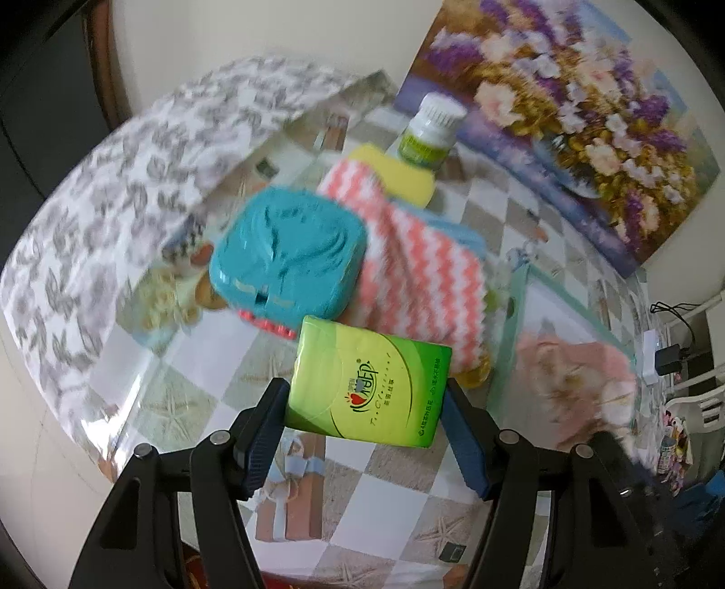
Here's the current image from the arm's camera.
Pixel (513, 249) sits 32 centimetres from the camera.
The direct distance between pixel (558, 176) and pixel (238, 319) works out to 53 centimetres.
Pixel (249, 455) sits 7 centimetres from the camera.
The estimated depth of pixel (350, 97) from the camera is 34 centimetres.
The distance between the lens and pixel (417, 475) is 20 centimetres.
